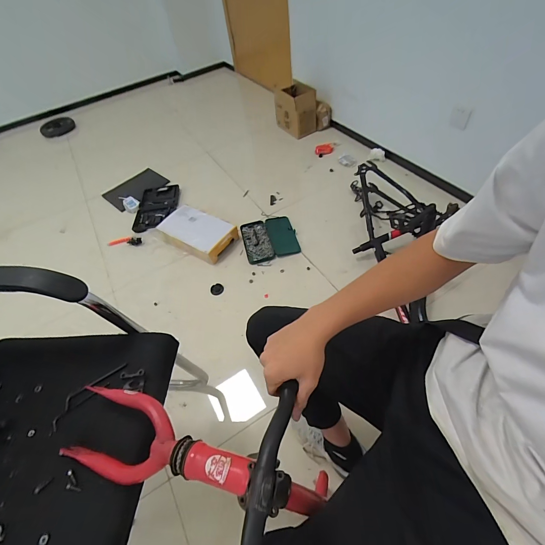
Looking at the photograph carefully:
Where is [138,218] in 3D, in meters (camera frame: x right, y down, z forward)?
(-0.701, -0.284, 1.549)

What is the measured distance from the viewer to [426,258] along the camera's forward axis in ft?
1.296

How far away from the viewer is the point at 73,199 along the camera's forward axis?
1643 mm

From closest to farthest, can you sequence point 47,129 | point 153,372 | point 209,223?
point 153,372, point 209,223, point 47,129

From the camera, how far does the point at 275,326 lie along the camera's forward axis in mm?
604

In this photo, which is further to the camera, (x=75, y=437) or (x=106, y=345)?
(x=106, y=345)

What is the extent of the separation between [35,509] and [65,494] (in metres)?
0.047

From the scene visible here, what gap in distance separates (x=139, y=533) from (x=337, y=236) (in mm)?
1221

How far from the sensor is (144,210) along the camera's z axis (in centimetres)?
156.6

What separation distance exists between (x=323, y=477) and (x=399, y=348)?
0.371 meters

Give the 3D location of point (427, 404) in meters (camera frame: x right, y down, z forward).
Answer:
(0.217, 0.185, 0.413)

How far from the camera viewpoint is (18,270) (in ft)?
1.623

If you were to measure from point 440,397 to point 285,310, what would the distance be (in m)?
0.324

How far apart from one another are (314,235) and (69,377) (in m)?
1.063

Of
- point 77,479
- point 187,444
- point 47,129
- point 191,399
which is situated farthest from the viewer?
point 47,129

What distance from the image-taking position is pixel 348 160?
1.688 meters

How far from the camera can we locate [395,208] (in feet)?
4.456

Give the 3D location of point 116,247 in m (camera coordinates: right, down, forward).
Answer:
(-0.759, -0.121, 1.434)

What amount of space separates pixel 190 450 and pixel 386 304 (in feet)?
1.107

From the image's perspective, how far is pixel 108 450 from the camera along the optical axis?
0.512 m

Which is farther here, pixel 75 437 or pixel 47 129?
pixel 47 129

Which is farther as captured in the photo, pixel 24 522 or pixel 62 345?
pixel 62 345

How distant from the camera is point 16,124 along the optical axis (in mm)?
2114
